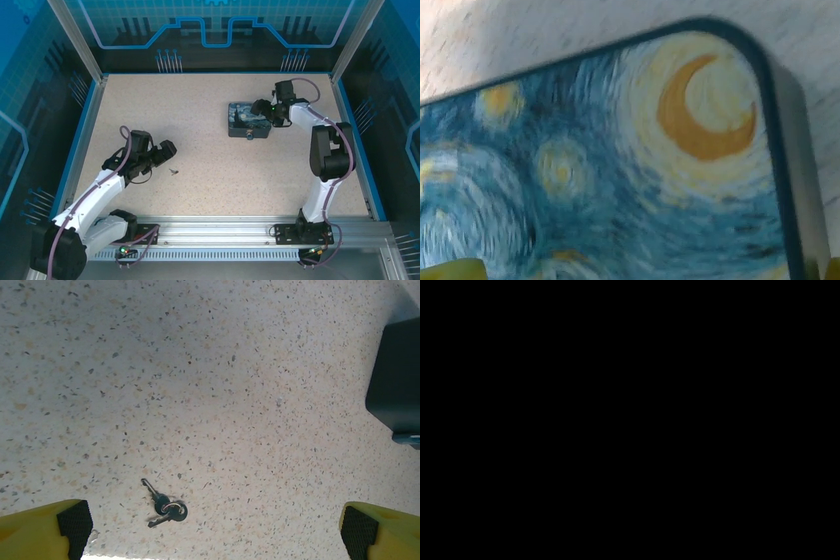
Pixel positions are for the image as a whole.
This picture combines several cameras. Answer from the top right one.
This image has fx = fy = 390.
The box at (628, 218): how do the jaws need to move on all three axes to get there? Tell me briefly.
I'd say 6 millimeters left, 15 millimeters up and 4 millimeters forward.
